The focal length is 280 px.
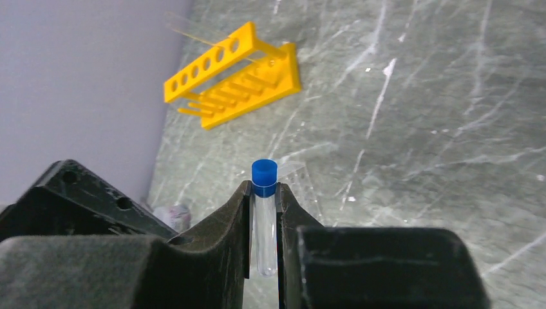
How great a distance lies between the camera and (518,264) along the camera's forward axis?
9.58 inches

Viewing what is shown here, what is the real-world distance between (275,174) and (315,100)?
0.28 m

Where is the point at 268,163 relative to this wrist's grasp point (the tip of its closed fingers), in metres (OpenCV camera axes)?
(0.001, -0.013, -0.008)

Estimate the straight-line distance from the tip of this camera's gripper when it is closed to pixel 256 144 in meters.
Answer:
0.32

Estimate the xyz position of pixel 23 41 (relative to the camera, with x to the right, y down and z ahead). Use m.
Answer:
(-0.443, -0.194, 0.481)

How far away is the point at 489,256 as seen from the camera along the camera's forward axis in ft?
0.84

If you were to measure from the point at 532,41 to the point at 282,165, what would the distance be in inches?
12.14

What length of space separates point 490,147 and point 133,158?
0.69 m

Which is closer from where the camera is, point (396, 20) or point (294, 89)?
point (396, 20)

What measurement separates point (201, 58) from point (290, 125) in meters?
0.17

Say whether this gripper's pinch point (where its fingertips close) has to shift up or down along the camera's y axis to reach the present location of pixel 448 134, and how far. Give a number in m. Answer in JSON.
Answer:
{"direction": "up", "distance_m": 0.038}

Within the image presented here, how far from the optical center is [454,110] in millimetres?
284

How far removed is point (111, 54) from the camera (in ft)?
1.90

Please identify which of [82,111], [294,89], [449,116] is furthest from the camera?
[82,111]

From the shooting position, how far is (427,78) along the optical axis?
0.994 feet

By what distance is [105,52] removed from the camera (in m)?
0.57

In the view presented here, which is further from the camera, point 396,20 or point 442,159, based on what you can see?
point 396,20

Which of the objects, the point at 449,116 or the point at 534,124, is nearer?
the point at 534,124

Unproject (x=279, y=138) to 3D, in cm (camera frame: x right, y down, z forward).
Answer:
(0.3, -2.3, 43.6)

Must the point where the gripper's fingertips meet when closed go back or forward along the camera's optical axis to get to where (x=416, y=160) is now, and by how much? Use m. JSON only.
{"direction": "forward", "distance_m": 0.155}

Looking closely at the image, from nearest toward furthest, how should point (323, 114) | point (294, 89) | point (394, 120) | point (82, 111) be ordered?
point (394, 120) < point (323, 114) < point (294, 89) < point (82, 111)

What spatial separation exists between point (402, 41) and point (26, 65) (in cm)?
61.8

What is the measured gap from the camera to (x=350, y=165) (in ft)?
1.16

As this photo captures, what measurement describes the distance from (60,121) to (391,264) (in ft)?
2.27

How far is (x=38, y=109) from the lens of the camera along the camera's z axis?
0.52 metres

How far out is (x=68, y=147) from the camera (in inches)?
22.64

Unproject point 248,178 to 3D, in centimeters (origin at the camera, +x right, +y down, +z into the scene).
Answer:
(-5.0, 4.3, 47.6)
